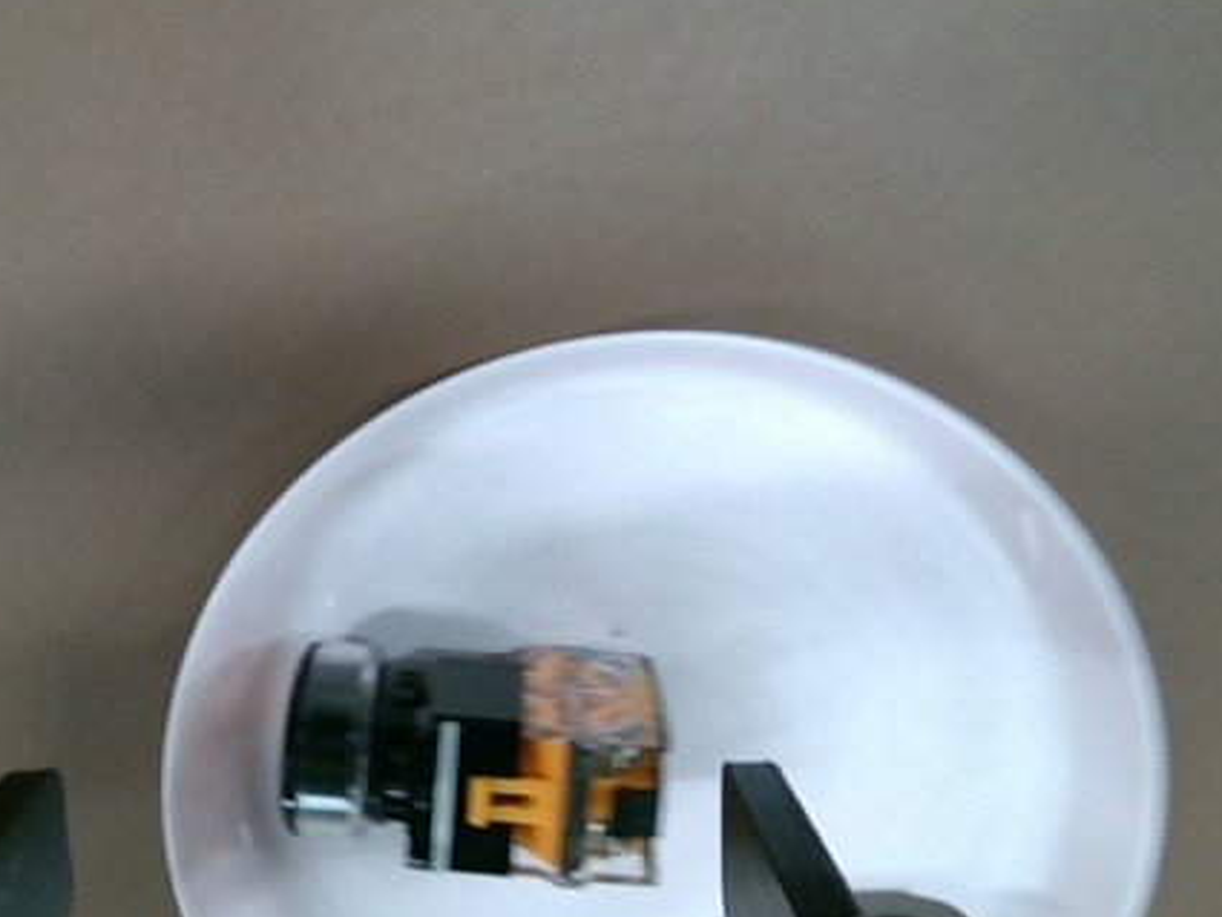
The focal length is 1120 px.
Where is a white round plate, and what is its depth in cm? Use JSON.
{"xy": [872, 607], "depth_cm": 21.4}
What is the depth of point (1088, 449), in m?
0.211
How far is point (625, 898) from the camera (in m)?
0.227
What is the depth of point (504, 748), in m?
0.193
